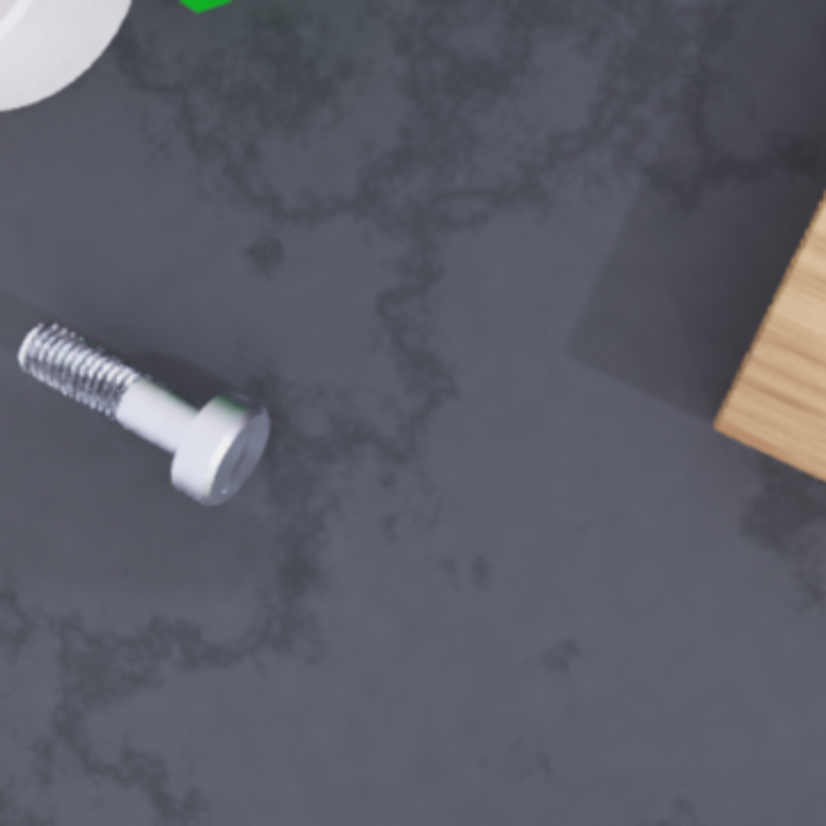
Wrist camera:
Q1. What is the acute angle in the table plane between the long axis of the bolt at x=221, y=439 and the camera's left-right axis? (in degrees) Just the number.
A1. 27

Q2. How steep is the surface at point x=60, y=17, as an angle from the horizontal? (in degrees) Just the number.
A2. 86

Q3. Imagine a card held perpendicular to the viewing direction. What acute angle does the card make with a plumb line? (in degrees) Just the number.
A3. 74

